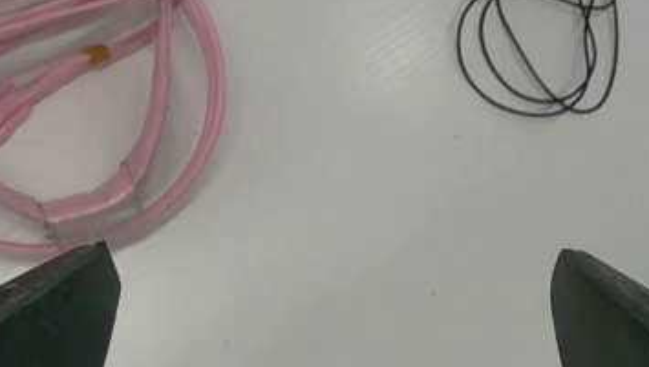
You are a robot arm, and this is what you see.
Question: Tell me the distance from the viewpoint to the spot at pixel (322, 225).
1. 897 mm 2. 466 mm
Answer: 2

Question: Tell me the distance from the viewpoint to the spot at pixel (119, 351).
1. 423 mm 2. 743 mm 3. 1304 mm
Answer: 1

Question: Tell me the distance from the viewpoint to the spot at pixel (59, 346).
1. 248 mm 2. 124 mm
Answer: 2

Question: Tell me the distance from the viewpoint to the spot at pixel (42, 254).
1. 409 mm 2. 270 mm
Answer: 1

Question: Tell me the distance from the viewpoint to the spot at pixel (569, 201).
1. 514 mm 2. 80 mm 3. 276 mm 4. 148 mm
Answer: 1

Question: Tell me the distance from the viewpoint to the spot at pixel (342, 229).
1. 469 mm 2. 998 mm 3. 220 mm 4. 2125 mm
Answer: 1

